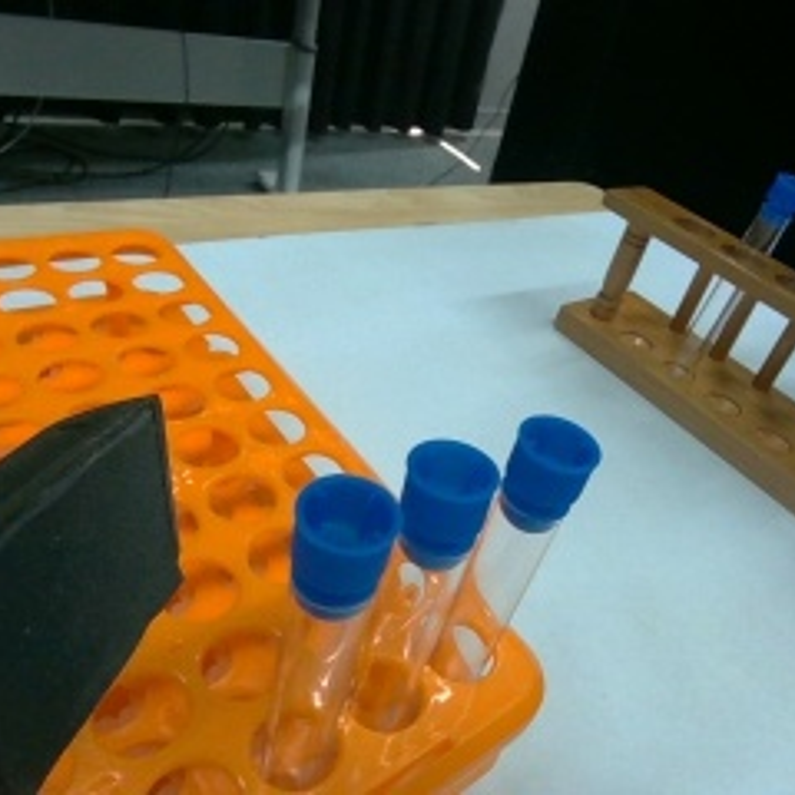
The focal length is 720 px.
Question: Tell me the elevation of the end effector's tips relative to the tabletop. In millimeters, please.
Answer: Approx. 128 mm.

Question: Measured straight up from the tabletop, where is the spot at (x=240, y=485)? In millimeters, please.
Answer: Approx. 47 mm.

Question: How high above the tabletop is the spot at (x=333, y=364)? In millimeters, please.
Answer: Approx. 0 mm.

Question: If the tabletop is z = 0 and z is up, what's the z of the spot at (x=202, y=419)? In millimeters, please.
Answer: Approx. 49 mm.

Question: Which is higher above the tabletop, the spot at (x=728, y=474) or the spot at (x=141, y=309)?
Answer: The spot at (x=141, y=309).

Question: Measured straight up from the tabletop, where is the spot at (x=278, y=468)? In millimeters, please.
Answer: Approx. 48 mm.

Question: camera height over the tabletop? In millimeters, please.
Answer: Approx. 198 mm.

